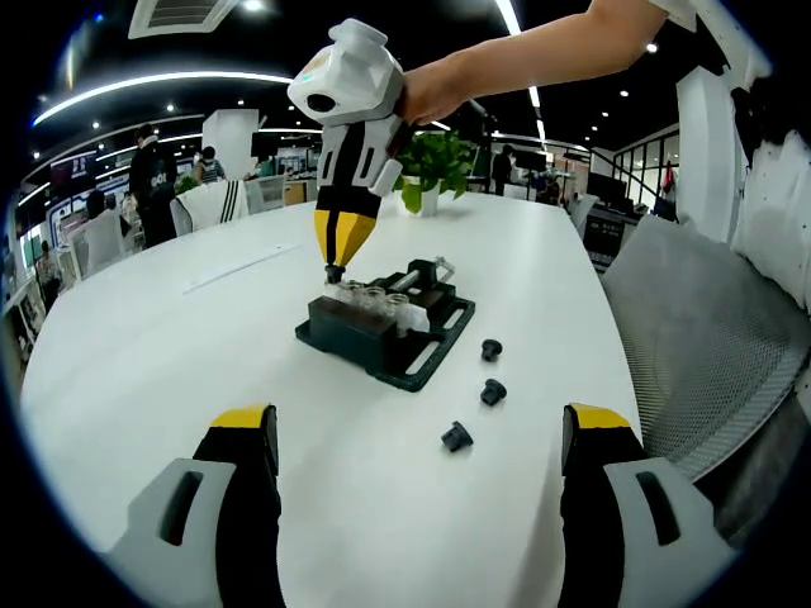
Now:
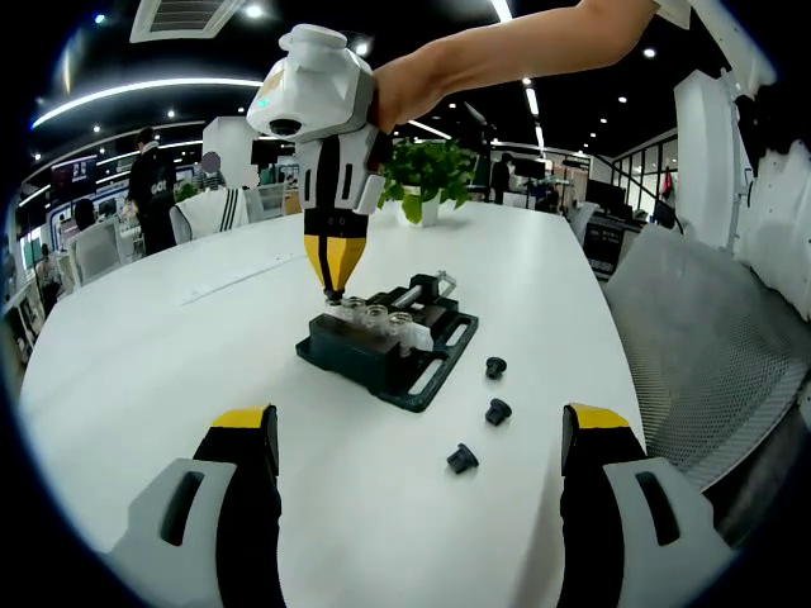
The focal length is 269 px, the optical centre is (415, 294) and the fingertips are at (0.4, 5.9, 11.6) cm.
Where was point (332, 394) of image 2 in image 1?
[330, 375]
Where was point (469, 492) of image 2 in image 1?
[465, 472]
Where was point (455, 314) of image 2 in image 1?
[452, 299]
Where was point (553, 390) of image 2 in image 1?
[549, 375]
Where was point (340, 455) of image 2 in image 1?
[337, 434]
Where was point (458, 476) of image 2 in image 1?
[453, 455]
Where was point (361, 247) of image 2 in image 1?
[370, 228]
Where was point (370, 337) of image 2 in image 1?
[368, 318]
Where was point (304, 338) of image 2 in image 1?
[304, 322]
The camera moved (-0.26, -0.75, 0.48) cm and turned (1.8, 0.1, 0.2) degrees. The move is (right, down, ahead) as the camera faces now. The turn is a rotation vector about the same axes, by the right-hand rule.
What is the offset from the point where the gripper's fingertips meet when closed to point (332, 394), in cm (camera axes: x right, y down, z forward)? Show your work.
Same point in image 1: (330, 375)
Lens distortion: small
Corrected for the turn = (330, 375) rotated by (-1.8, -0.1, -0.2) degrees = (329, 385)
Disparity in y = 385 - 394 = -9 px, too small to triangulate
Depth by eye ~ 19.4 cm
Right of the camera ~ -6.5 cm
Down from the camera ~ 7.9 cm
From the fingertips = (right, down, depth) - fingertips = (-6.5, 7.9, 19.4) - (0.4, 5.9, 11.6) = (-6.9, 2.0, 7.8) cm
Is that point where the fingertips would close? no
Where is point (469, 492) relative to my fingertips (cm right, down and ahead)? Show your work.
Same point in image 1: (465, 472)
Lens distortion: too large to triangulate
Depth by eye ~ 12.2 cm
Right of the camera ~ 3.1 cm
Down from the camera ~ 11.4 cm
From the fingertips = (right, down, depth) - fingertips = (3.1, 11.4, 12.2) - (0.4, 5.9, 11.6) = (2.7, 5.5, 0.6) cm
Is that point where the fingertips would close? no
